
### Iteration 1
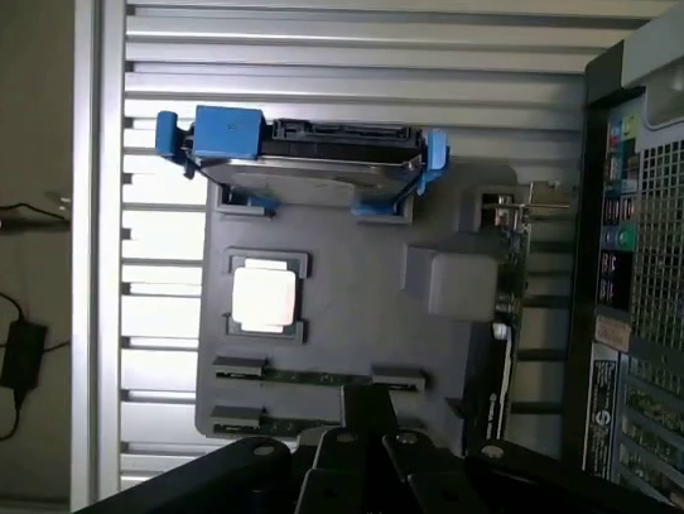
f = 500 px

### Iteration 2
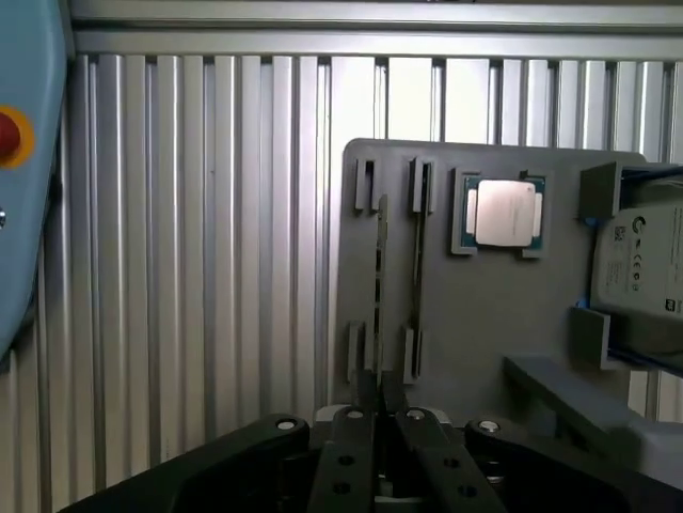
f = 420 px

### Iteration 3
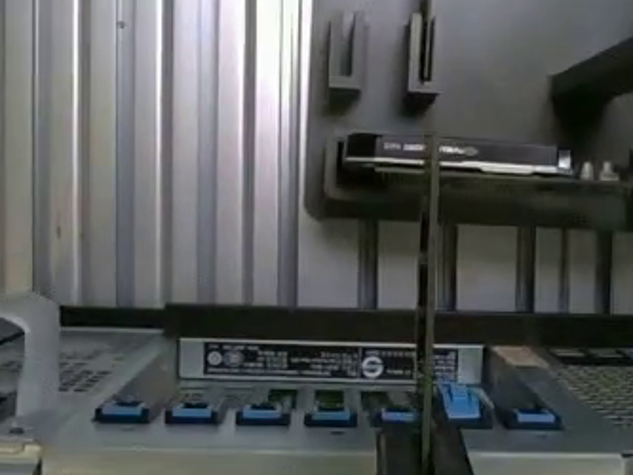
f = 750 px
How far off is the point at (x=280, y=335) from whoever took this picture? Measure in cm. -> The depth is 35.4 centimeters.
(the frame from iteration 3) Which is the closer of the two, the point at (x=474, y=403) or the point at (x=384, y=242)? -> I'd say the point at (x=474, y=403).
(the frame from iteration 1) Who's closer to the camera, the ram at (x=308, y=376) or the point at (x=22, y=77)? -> The ram at (x=308, y=376) is the nearer one.
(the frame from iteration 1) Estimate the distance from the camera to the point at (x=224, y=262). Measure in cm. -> The camera is 34.1 centimeters from the point at (x=224, y=262).
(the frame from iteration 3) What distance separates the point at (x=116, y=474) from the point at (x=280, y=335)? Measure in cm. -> The distance is about 15.9 centimeters.
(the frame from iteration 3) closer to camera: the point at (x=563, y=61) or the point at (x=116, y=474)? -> the point at (x=116, y=474)
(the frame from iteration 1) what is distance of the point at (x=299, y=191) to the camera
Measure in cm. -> Close to 27.7 centimeters.
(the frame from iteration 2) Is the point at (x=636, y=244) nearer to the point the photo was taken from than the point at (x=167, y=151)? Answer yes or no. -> yes
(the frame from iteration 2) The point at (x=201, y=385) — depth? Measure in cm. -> Maybe 29.7 centimeters.
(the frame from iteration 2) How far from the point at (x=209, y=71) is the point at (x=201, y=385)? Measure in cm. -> Around 22.1 centimeters.
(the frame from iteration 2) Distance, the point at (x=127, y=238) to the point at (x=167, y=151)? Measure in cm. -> Approximately 6.8 centimeters.
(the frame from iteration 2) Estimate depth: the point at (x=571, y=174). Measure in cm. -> Estimated at 28.4 centimeters.
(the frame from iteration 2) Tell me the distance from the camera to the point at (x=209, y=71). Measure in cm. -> Around 29.3 centimeters.
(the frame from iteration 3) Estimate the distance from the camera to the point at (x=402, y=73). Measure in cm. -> The point at (x=402, y=73) sits about 35.6 centimeters away.
